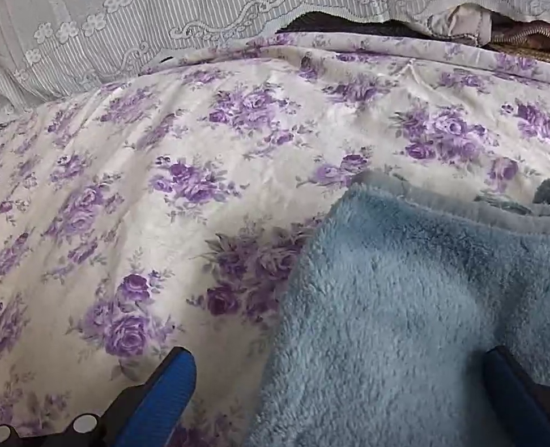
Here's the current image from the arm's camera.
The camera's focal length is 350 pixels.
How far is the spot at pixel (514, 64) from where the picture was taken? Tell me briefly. The spot at pixel (514, 64) sits about 9.8in away.
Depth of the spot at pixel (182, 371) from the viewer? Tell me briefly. Close to 4.1in.
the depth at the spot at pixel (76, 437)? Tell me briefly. The depth is 2.4in.
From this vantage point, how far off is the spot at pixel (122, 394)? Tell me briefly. It's 3.3in away.
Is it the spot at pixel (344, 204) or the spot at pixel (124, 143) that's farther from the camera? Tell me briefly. The spot at pixel (124, 143).
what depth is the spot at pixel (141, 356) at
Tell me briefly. Estimated at 5.3in.
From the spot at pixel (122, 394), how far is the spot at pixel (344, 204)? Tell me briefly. Estimated: 3.6in.
